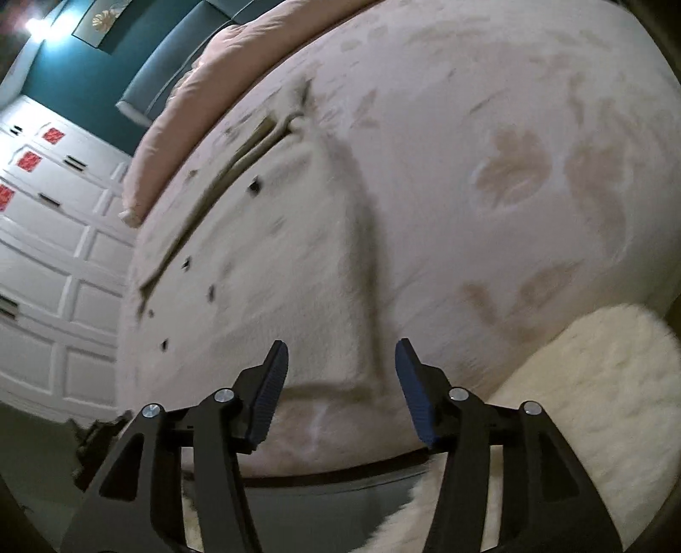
Say the depth of pixel (524, 137). (Unit: m) Reply in plain English.
About 0.131 meters from the camera.
How far back from the lens is pixel (261, 416)? (Unit: m) Reply in plain English.
0.076 meters.
Okay, pixel (144, 160) versus pixel (543, 393): which one's closer to the camera? Reply in plain English.
Pixel (543, 393), it seems.
How far back from the lens is pixel (504, 368)? (Unit: m) Reply in plain English.
0.106 meters.
I'm wondering how far pixel (543, 393) is from pixel (504, 368). (Unit: m) Reply in plain English.
About 0.027 meters apart.
Say the depth of pixel (473, 190). (Unit: m) Reply in plain English.
Estimated at 0.146 meters.
Is it more than 0.25 meters from the camera to pixel (328, 351)?
no
